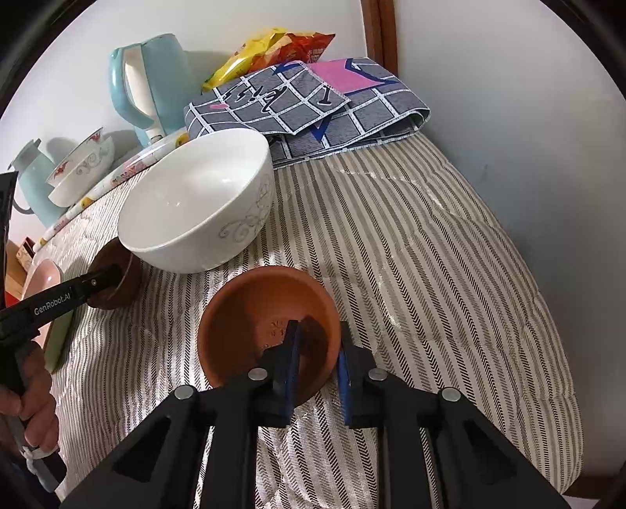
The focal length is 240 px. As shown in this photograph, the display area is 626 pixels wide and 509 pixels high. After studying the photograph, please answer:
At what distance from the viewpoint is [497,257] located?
0.14 meters

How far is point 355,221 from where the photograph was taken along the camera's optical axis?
172 mm

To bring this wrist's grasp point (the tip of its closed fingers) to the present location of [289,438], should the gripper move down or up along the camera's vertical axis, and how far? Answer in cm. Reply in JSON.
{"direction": "down", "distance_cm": 5.4}

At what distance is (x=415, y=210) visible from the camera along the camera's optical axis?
17.2cm

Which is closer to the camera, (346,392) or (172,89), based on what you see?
(346,392)

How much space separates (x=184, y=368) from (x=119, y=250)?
131mm

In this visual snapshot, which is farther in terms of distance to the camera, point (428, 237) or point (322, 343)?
point (428, 237)

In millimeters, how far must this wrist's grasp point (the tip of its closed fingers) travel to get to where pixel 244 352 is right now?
42

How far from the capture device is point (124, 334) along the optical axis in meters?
0.15

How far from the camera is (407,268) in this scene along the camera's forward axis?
0.15m

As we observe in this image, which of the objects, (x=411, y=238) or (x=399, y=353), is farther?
(x=411, y=238)

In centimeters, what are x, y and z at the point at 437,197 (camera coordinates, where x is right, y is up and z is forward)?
(9.9, 5.8, 17.7)

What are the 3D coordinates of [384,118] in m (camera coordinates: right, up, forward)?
(0.066, 0.147, 0.200)

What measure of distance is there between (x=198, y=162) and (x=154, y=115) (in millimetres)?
222

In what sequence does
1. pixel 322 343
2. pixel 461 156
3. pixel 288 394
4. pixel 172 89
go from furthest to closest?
pixel 461 156 → pixel 172 89 → pixel 322 343 → pixel 288 394

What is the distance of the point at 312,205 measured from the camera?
0.607ft

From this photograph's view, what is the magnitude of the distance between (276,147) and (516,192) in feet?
1.00

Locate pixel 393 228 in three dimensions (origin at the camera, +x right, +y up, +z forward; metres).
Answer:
(0.054, 0.028, 0.164)

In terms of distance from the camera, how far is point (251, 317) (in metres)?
0.12

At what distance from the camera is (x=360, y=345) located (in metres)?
0.13

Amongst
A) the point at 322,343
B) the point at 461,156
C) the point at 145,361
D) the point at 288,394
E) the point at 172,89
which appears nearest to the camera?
the point at 288,394

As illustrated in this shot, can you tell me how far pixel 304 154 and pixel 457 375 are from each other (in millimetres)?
223

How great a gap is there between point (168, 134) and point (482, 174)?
498 mm

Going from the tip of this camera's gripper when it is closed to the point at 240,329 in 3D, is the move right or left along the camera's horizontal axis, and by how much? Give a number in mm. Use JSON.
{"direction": "left", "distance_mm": 42}

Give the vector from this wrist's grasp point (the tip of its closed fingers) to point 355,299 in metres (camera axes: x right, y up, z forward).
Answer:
(0.021, 0.017, 0.012)

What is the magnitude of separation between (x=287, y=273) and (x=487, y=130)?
33.8cm

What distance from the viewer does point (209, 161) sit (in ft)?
0.58
